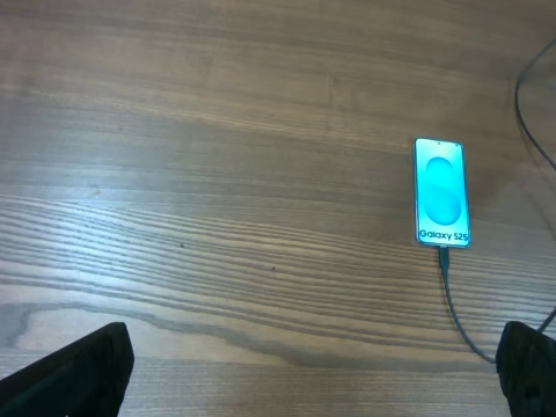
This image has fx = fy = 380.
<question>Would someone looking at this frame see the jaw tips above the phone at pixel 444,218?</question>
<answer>No.</answer>
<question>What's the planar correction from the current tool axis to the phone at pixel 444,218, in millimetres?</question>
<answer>The gripper should go 161 mm right and 148 mm down.</answer>
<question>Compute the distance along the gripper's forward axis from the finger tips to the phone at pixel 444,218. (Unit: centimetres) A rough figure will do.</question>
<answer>35 cm.</answer>
